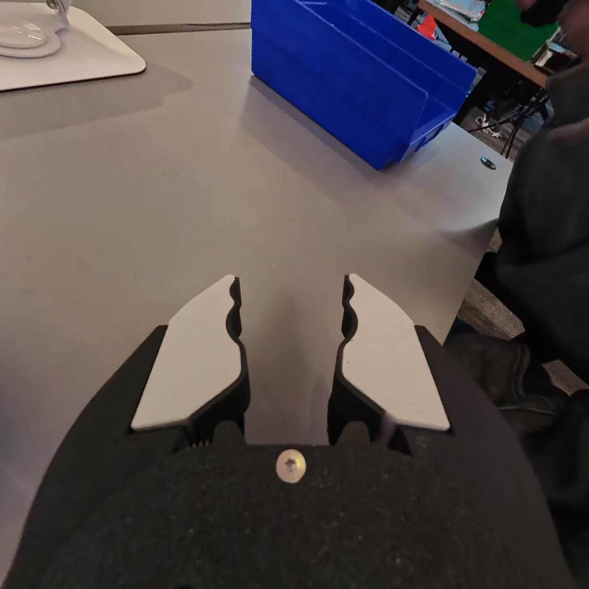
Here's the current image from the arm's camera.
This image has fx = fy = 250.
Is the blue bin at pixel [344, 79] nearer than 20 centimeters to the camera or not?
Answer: No
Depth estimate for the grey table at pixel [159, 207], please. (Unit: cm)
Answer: About 23.0 centimeters
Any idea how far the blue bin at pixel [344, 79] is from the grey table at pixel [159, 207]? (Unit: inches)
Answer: About 10.9 inches
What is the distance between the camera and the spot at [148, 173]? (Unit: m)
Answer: About 0.245 meters
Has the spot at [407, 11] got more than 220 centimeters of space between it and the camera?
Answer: Yes
